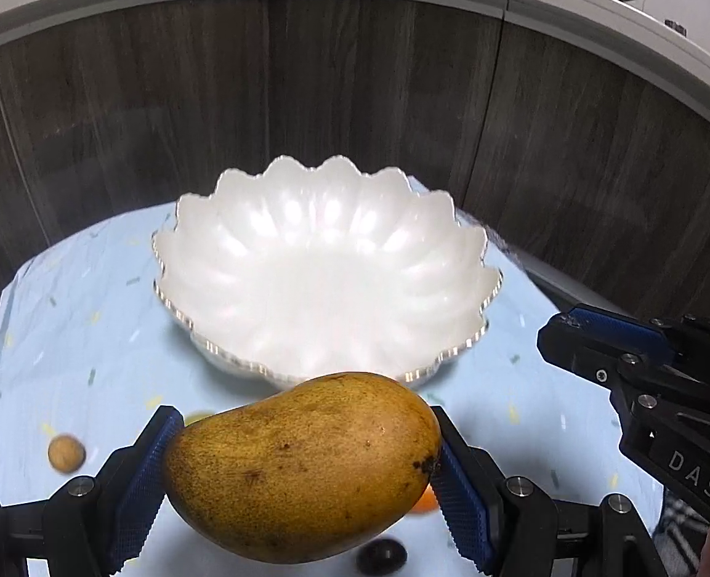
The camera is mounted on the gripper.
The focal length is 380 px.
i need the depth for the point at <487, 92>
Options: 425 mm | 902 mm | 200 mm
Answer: 425 mm
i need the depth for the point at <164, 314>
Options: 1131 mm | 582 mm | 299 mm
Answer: 299 mm
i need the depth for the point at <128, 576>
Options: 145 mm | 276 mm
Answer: 145 mm
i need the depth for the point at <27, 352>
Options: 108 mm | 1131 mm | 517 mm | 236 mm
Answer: 236 mm
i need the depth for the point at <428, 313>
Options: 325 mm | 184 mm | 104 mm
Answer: 325 mm
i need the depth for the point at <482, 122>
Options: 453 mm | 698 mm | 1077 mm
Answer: 453 mm
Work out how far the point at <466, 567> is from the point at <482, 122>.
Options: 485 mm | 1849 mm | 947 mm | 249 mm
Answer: 485 mm
